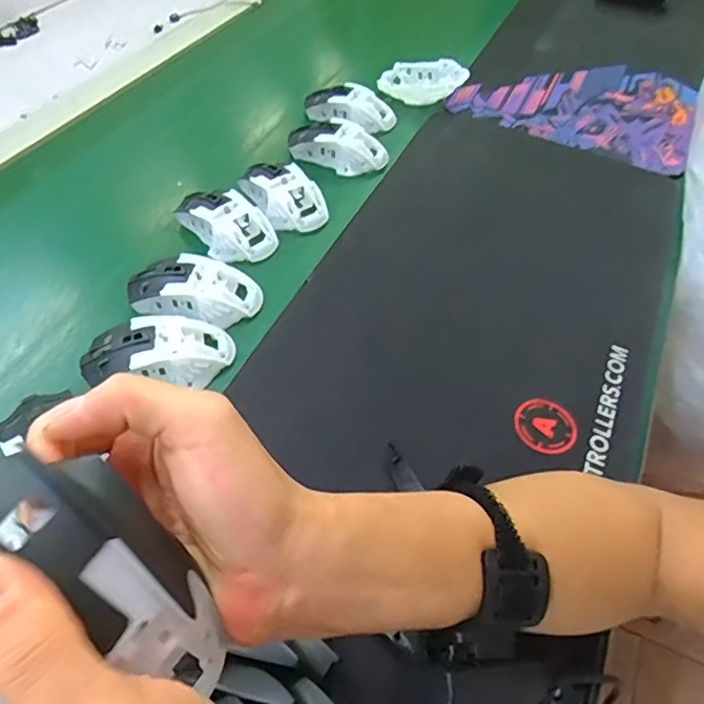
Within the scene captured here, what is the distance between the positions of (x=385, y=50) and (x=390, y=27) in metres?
0.08

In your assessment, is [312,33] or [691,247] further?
[312,33]

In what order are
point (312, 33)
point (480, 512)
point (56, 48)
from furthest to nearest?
point (312, 33), point (56, 48), point (480, 512)

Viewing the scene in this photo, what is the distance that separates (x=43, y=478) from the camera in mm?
174

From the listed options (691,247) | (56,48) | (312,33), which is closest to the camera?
(691,247)

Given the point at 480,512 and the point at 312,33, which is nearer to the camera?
the point at 480,512

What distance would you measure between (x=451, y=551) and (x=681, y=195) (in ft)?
1.72

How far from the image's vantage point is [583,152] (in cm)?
67.8

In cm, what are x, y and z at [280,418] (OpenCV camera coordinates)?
(-5.6, 5.2, 45.7)

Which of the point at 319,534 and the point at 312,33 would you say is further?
the point at 312,33

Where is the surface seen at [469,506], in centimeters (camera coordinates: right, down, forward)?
(5.4, 7.1, 27.0)

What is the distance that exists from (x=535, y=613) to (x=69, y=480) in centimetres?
20.5

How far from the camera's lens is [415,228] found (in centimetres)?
54.6

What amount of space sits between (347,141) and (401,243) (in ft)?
0.56

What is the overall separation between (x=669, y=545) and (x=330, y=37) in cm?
156.9

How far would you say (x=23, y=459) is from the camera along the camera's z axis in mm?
174

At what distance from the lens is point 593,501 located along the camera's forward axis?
1.009ft

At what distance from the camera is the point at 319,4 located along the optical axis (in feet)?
4.83

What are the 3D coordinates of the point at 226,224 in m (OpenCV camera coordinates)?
(-0.118, -0.120, 0.552)

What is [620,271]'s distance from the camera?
1.870ft

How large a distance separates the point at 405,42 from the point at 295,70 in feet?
1.51

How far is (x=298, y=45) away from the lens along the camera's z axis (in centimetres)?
164.5

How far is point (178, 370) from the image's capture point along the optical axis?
452mm
